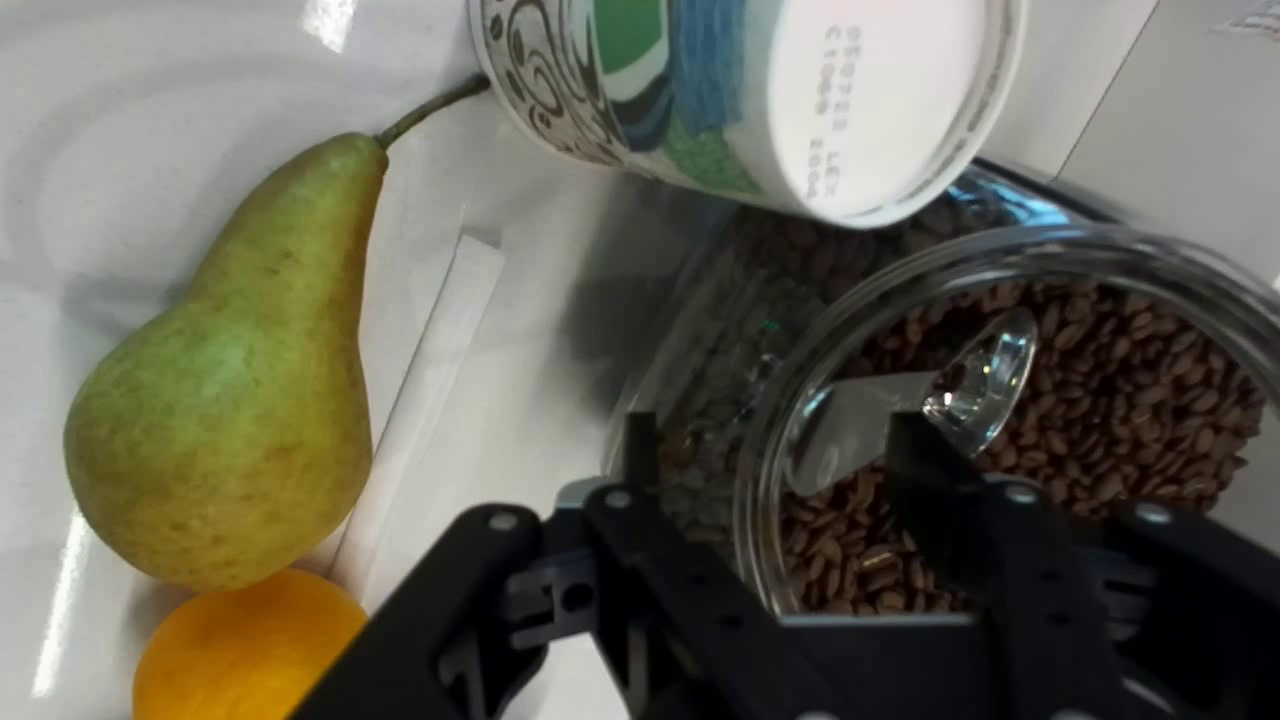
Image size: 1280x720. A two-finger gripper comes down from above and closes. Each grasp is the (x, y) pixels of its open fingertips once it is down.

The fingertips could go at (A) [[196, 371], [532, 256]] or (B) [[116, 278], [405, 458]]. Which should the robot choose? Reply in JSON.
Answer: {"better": "B", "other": "finger_hits_object"}

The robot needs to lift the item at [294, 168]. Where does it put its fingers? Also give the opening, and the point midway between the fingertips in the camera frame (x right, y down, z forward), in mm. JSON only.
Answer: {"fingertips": [[118, 288], [388, 471]], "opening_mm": 81, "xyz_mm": [-93, 7, 183]}

